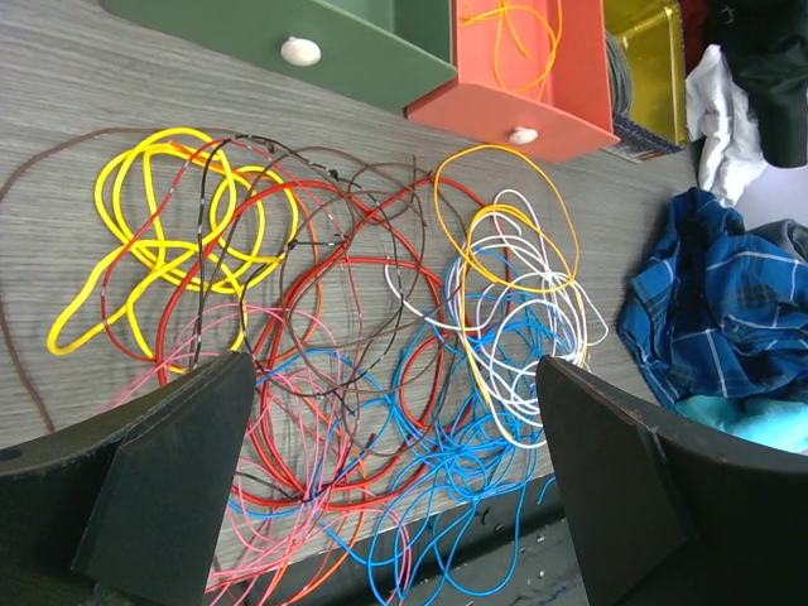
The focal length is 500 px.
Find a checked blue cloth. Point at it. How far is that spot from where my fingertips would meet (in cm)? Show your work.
Where the fingertips would meet: pixel (393, 366), depth ≈ 14.9 cm
Checked blue cloth: pixel (713, 318), depth ≈ 51.6 cm
Ahead = object depth - fingertip depth = 51.6 - 14.9 = 36.7 cm
Right of the fingertips ≈ 32.8 cm
Down from the fingertips ≈ -0.4 cm
Distance = √(ahead² + right² + down²) = √(36.7² + 32.8² + (-0.4)²) = 49.2 cm
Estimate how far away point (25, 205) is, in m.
0.219
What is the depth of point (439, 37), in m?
0.318
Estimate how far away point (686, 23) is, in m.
0.642
